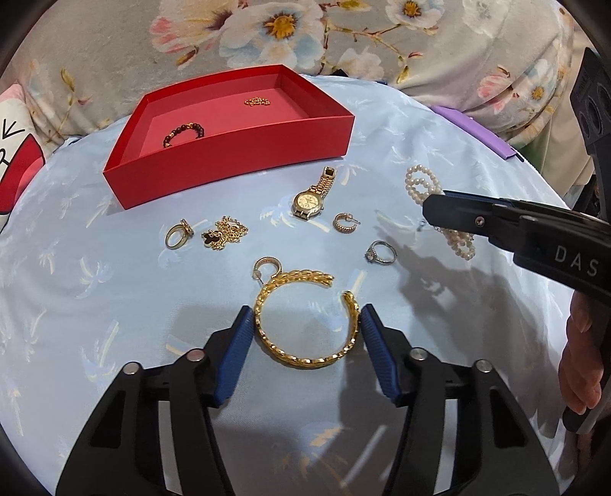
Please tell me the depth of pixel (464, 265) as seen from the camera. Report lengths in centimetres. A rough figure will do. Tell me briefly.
Relative to the camera, pixel (464, 265) sits at a depth of 16cm.

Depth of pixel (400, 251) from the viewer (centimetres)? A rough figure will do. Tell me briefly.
Along the camera's viewing axis, pixel (400, 251) is 16cm out.

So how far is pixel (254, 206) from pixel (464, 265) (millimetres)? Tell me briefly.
Pixel (254, 206) and pixel (464, 265) sit about 180mm from each other.

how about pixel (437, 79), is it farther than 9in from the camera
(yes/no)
yes

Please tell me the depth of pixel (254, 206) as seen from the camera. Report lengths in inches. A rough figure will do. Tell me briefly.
Along the camera's viewing axis, pixel (254, 206) is 7in out.

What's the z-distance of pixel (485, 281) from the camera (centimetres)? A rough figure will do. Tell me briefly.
The camera sees pixel (485, 281) at a depth of 15cm.

